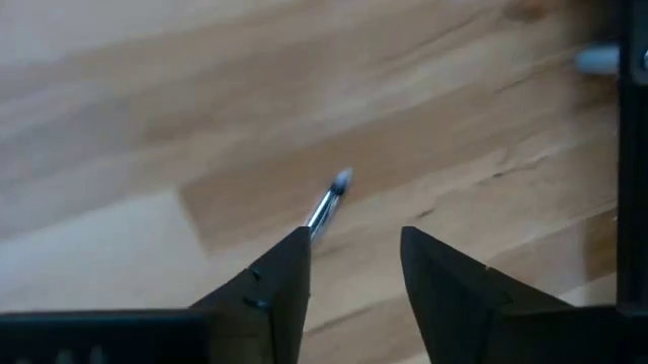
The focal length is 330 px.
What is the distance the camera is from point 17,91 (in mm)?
109

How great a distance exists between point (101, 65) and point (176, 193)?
0.05m

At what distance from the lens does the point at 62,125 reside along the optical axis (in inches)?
4.52

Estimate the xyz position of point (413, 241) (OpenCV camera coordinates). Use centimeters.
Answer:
(2.4, 1.7, 9.4)

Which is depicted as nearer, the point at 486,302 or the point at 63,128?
the point at 486,302

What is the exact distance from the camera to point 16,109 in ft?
0.36

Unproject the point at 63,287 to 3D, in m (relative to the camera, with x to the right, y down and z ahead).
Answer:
(-0.108, 0.043, 0.131)

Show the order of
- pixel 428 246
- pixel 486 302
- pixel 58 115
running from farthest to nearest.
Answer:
pixel 58 115
pixel 428 246
pixel 486 302

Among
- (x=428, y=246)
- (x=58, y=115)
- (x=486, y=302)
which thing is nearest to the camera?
(x=486, y=302)

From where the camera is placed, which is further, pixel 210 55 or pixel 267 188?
pixel 267 188

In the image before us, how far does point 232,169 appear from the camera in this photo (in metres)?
0.13

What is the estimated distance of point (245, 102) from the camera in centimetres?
13.2

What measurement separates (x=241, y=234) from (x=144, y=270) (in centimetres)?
4.2

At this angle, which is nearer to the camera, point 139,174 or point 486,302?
point 486,302

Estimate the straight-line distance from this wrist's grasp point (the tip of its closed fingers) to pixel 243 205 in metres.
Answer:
0.06

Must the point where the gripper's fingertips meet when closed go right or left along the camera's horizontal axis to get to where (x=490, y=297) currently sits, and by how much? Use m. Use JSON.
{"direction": "right", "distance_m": 0.020}

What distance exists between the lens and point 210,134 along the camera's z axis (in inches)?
5.10

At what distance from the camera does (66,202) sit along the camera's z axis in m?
0.12

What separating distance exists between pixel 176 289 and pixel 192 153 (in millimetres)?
62

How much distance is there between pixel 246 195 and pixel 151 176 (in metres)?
0.04

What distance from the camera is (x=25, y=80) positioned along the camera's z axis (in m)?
0.11

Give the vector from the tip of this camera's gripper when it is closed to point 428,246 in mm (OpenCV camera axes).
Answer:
(17, -1, -20)

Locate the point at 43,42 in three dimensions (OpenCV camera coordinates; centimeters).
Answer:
(-9.4, -4.6, 10.7)

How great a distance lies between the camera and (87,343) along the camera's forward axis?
0.03m

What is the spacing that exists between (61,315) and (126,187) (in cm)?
10.5

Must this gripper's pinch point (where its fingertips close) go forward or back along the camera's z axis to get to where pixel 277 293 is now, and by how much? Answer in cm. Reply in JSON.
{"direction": "back", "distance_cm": 4.7}

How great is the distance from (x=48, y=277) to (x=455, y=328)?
0.495ft
